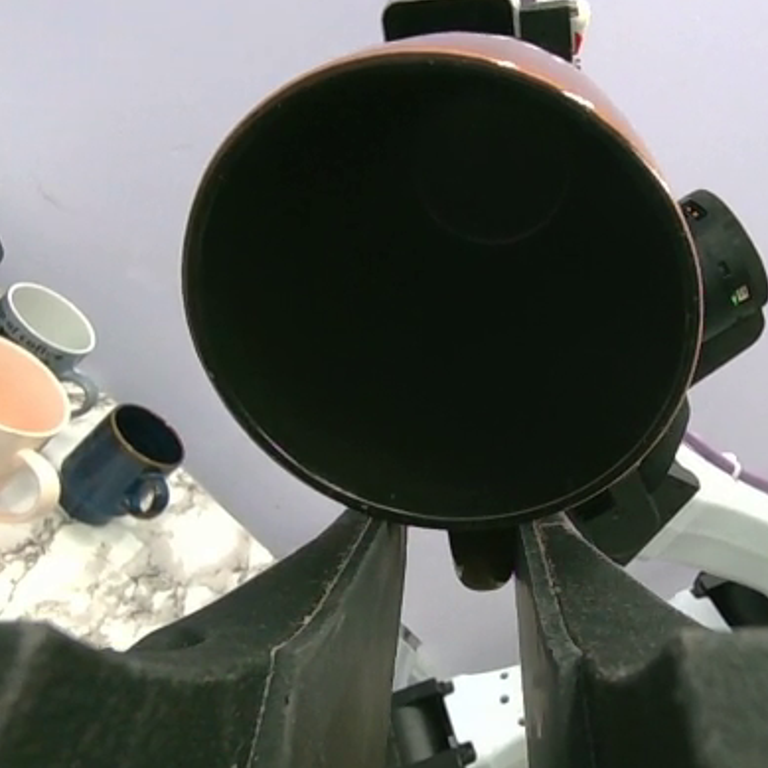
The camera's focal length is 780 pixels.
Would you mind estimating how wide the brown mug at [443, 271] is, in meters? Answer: About 0.064 meters across.
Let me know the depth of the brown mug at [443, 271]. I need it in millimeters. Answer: 157 millimeters from the camera.
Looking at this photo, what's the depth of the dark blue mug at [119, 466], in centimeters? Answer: The dark blue mug at [119, 466] sits about 55.8 centimeters away.
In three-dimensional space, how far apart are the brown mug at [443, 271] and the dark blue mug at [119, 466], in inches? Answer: Estimated: 19.0 inches.
